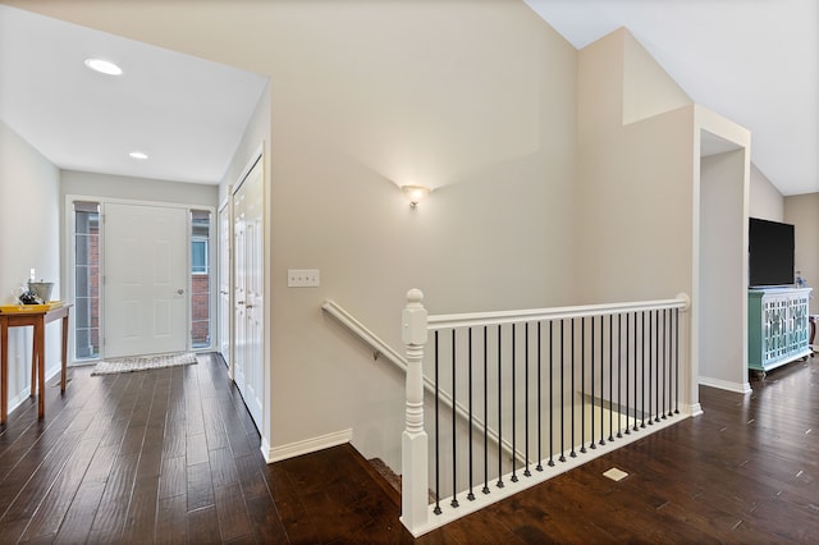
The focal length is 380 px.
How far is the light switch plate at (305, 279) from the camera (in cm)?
245.7
